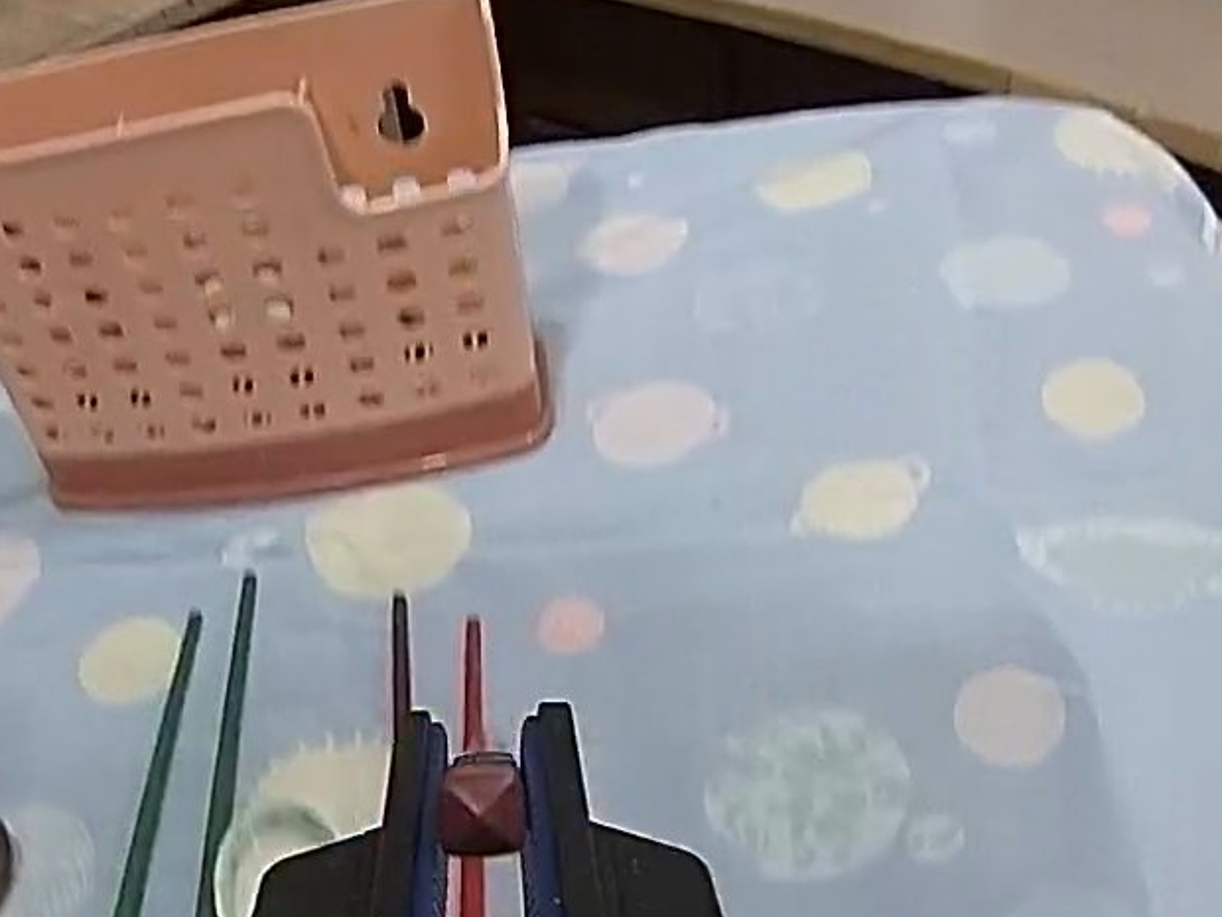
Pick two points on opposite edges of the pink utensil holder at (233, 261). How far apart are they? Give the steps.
Actual size ≈ 15.8 cm
Opposite edges: (183, 35), (275, 495)
Apparent size = √((275 - 183)² + (495 - 35)²) = 469 px
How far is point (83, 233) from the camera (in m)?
0.347
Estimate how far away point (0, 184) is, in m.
0.335
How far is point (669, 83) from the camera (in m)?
0.890
